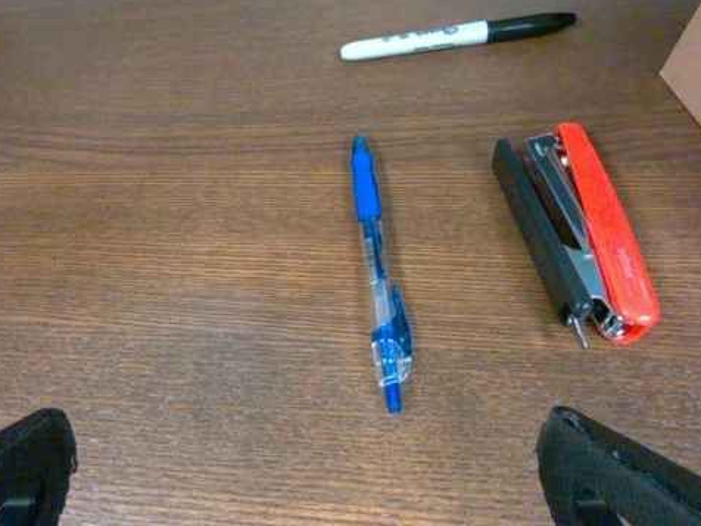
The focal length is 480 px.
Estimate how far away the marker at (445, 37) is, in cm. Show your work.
Physical span ≈ 13.8 cm
Endpoints: (340, 51), (575, 20)
Apparent span = √((575 − 340)² + (51 − 20)²) = 237 px
Depth = focal length × physical span ÷ apparent span = 480 × 13.8 ÷ 237 = 27.9 cm
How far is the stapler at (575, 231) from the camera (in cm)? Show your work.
Physical span ≈ 10.0 cm
Endpoints: (535, 137), (623, 342)
Apparent span = √((623 − 535)² + (342 − 137)²) = 223 px
Depth = focal length × physical span ÷ apparent span = 480 × 10.0 ÷ 223 = 21.5 cm
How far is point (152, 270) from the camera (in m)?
0.239
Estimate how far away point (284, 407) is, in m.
0.196
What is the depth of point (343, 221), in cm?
23.8
